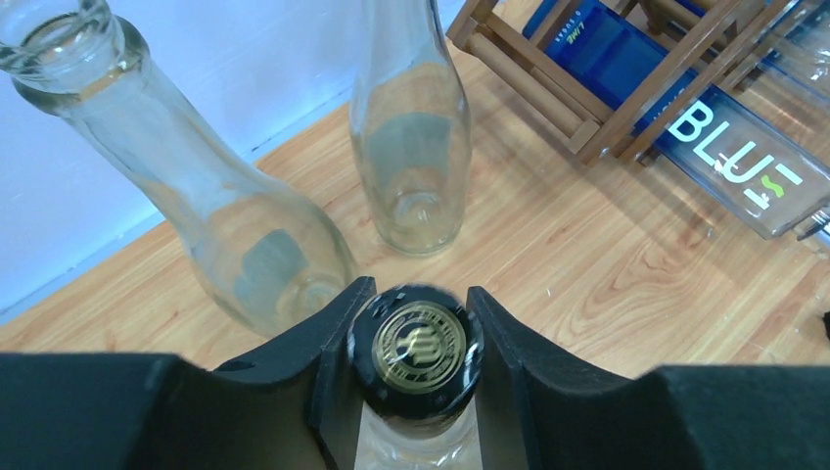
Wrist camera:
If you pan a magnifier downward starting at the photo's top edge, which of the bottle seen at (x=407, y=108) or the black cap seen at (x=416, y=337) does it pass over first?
the bottle

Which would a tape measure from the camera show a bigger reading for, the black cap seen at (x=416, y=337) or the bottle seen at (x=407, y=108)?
the bottle

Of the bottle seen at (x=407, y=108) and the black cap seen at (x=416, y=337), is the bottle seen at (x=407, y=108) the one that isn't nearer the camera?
yes

